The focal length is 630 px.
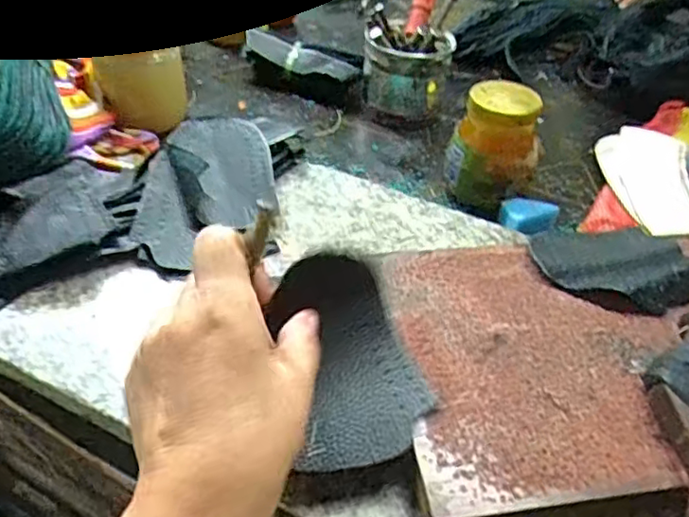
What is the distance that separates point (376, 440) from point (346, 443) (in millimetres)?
14

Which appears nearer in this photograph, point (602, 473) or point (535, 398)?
point (602, 473)

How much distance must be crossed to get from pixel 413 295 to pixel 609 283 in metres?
0.123

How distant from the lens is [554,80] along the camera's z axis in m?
0.734

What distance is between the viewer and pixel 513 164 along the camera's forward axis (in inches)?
19.37

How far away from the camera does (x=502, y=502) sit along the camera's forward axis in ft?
0.935

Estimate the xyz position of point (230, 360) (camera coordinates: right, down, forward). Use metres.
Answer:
(-0.043, 0.039, 0.239)

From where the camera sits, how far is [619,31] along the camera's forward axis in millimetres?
740

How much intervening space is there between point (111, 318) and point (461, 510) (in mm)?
231

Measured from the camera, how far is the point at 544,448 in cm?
30.8

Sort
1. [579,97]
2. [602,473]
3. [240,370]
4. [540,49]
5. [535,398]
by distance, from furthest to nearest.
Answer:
1. [540,49]
2. [579,97]
3. [535,398]
4. [602,473]
5. [240,370]

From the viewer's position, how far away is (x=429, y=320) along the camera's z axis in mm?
369

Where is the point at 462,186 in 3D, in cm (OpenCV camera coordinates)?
(9.6, -5.9, 51.0)

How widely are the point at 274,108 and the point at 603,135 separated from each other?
0.324 metres

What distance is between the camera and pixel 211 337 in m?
0.243

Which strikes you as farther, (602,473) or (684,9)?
(684,9)

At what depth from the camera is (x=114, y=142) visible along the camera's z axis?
544mm

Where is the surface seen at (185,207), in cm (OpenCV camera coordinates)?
(-11.1, -3.5, 43.6)

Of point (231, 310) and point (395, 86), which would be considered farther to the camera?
point (395, 86)

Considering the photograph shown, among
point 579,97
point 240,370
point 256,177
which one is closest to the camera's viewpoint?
point 240,370

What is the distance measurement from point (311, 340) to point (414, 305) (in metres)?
0.105

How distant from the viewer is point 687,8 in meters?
0.721

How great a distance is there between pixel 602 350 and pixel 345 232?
19.1cm
